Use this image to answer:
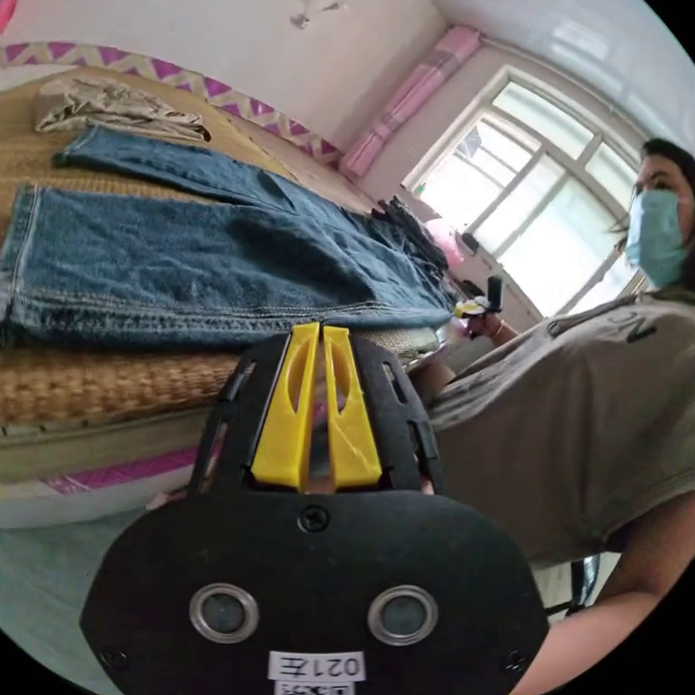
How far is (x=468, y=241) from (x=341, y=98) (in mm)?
1745

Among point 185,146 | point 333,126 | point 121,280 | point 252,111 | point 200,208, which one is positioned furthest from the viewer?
point 333,126

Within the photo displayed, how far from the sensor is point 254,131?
1.016 metres

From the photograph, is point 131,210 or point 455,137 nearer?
point 131,210

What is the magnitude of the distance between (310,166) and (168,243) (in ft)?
4.576

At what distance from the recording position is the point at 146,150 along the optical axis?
222 mm

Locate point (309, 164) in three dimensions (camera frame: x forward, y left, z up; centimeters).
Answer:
(125.4, 20.8, 108.8)

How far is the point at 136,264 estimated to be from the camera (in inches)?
5.09

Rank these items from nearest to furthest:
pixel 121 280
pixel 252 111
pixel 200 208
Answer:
pixel 121 280
pixel 200 208
pixel 252 111

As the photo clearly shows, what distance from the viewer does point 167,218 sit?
0.167m

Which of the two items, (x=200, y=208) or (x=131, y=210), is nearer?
(x=131, y=210)

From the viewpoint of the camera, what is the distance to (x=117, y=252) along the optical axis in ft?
0.397

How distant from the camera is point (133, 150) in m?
0.200

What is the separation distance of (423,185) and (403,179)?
19.0 centimetres

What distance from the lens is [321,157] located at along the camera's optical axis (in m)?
2.091

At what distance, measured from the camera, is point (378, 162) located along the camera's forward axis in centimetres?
205.3

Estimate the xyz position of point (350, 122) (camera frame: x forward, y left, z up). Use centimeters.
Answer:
(188.9, -9.1, 219.2)

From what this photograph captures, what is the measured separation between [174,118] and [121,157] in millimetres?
275

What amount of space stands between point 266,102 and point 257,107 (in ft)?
0.338

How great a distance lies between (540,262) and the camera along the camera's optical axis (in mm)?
1639

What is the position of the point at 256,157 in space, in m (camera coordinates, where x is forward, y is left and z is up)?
(0.560, 0.250, 0.535)

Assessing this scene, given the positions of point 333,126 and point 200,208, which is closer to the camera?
point 200,208

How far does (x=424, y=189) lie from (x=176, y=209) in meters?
2.415
